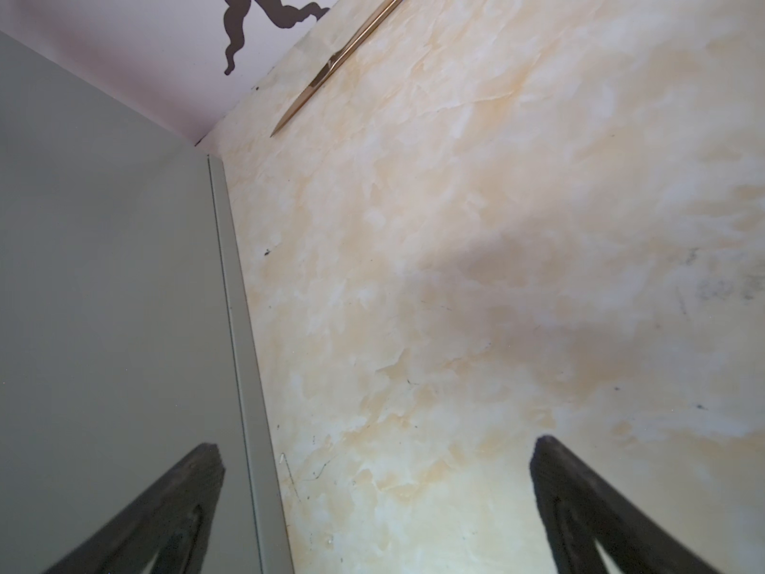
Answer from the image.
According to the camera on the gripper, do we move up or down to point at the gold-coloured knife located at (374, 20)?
Up.
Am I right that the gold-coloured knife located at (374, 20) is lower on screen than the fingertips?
No.
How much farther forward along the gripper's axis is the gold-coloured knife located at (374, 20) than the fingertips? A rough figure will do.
34 centimeters.
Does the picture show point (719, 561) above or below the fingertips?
Below.
